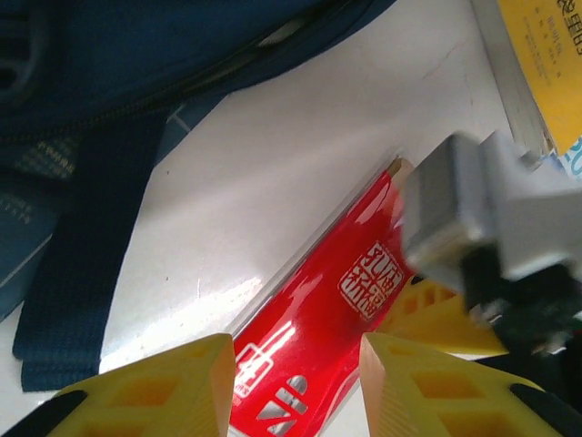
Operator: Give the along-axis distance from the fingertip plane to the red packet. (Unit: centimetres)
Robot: Roughly 7.4 cm.
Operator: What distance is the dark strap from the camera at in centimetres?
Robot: It's about 12.6 cm away.
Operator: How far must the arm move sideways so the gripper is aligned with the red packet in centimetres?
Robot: I'd say 1.2 cm right.
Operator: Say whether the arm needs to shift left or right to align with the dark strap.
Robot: Left, judging by the image.
